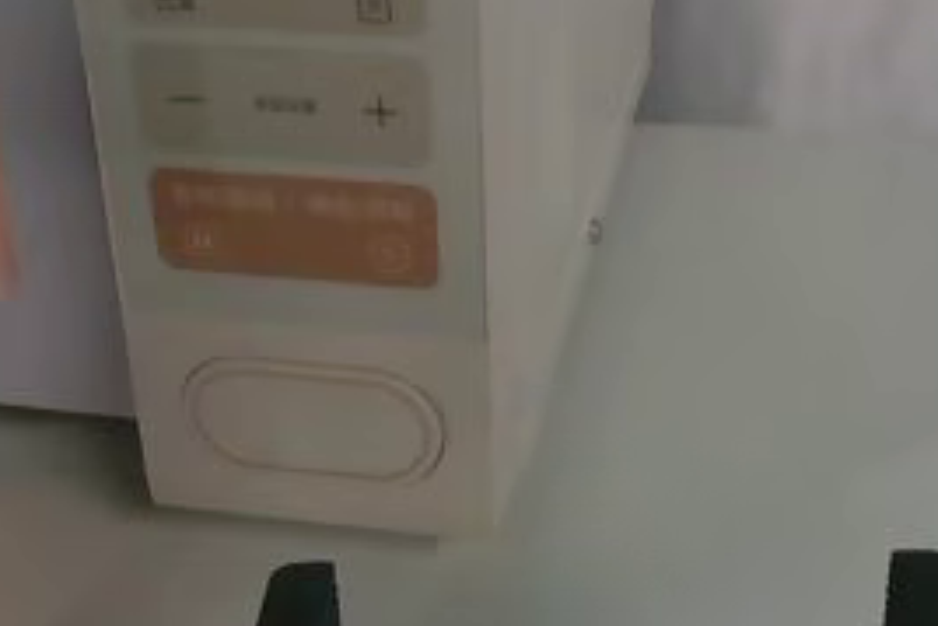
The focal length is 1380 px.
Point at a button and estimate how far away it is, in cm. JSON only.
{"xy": [323, 417], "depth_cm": 29.3}
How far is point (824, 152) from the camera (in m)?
0.515
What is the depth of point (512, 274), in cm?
27.9
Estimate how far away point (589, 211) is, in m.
0.394
